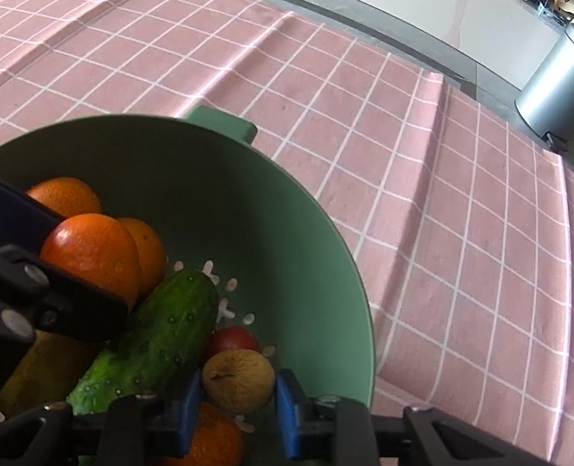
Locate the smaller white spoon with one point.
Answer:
not in frame
What depth does the camera see pixel [527, 179] at? (Unit: millimeters)
Answer:
362
Give a pixel on a cucumber, and its distance along the optical axis in millimeters.
Answer:
[156, 345], 148 millimeters
Give the pixel coordinates of the small brown round fruit.
Answer:
[238, 375]
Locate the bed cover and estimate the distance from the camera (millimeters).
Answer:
not in this picture
